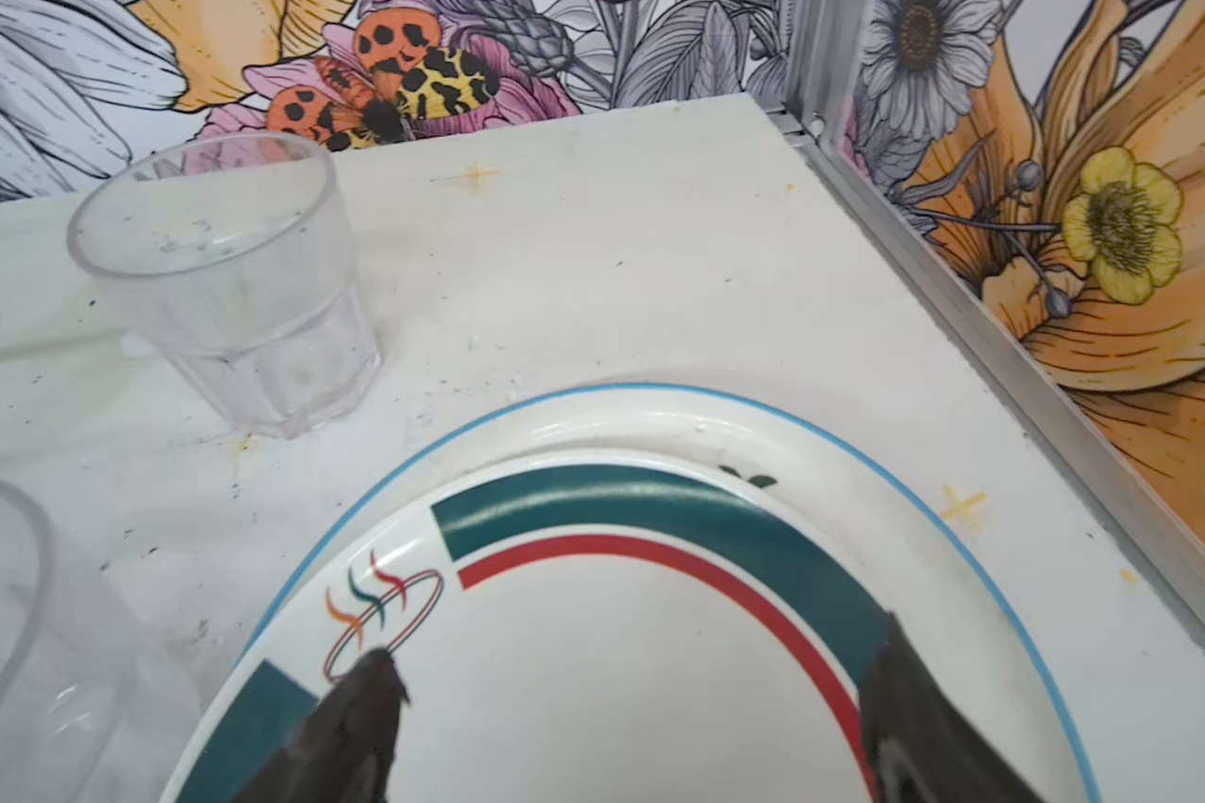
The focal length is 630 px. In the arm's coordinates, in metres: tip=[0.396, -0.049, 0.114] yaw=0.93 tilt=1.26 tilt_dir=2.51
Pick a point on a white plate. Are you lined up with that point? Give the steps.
White plate: pixel (625, 576)
Spot straight below the gripper: (631, 800)
Gap right in the image ~ -0.001 m
Gap up in the image ~ 0.049 m
Image right, in the arm's axes = (cos(yaw), sin(yaw)) = (cos(0.93), sin(0.93)) = (0.598, 0.802)
Image up, in the arm's axes = (-sin(yaw), cos(yaw)) = (-0.802, 0.598)
Move = gap right * image right + gap up * image up = -0.001 * (0.598, 0.802) + 0.049 * (-0.802, 0.598) = (-0.040, 0.029) m
New position = tip + move = (0.396, -0.049) + (-0.040, 0.029) = (0.356, -0.020) m
Length of the move = sqrt((-0.040)**2 + 0.029**2) = 0.049 m
Lined up (within 0.02 m)? 0.049 >= 0.02, so no
